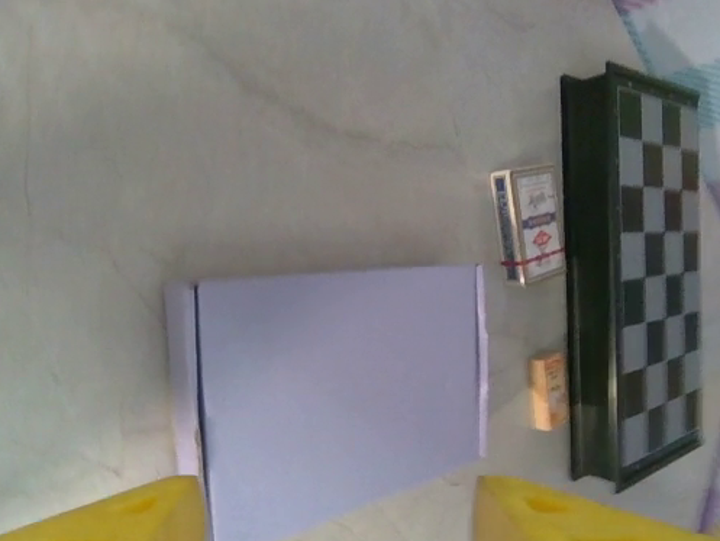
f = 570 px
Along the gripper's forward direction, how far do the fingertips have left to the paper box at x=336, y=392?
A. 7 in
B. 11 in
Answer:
A
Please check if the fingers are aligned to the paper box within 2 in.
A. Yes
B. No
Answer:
B
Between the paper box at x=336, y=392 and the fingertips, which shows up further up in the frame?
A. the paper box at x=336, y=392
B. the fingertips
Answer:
A
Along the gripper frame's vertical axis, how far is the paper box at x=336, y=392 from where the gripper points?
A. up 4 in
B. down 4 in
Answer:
B
